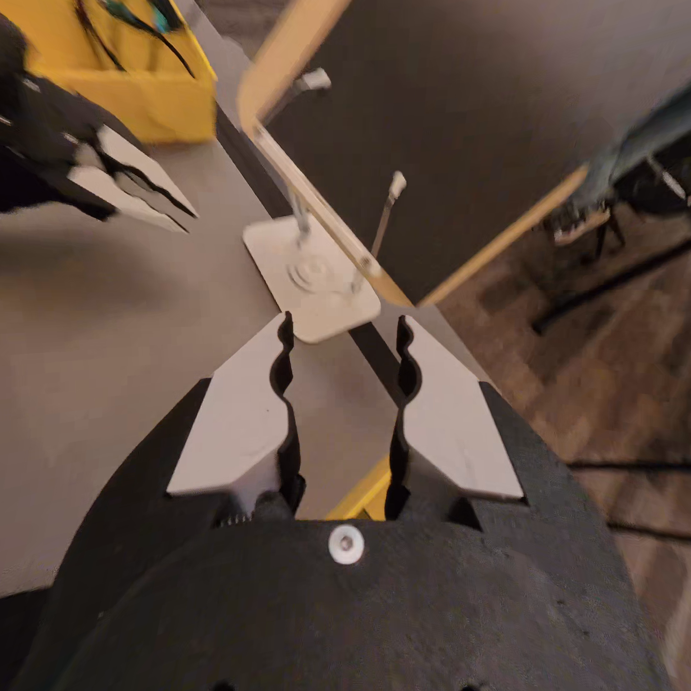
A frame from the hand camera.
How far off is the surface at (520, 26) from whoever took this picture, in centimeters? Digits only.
26.3
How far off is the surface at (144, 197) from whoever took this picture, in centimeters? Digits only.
44.8
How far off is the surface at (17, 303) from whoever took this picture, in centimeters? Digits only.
35.0
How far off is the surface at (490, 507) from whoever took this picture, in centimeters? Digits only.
5.9
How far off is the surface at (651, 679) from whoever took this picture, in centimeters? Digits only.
4.0
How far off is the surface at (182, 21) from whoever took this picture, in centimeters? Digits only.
47.0
